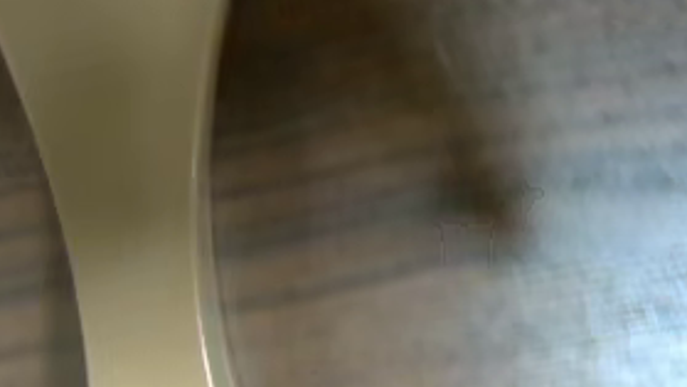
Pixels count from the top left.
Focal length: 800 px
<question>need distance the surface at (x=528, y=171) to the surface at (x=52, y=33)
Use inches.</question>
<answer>2.8 inches</answer>
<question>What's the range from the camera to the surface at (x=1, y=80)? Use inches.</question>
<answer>4.4 inches</answer>
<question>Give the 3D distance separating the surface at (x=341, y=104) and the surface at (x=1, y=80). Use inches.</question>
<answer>1.9 inches</answer>
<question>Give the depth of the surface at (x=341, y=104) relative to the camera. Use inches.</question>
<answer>4.5 inches</answer>
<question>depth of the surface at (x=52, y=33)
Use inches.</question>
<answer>3.6 inches</answer>
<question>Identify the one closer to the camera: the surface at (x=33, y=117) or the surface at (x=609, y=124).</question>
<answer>The surface at (x=33, y=117)</answer>
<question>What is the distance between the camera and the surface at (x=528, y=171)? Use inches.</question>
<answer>4.8 inches</answer>
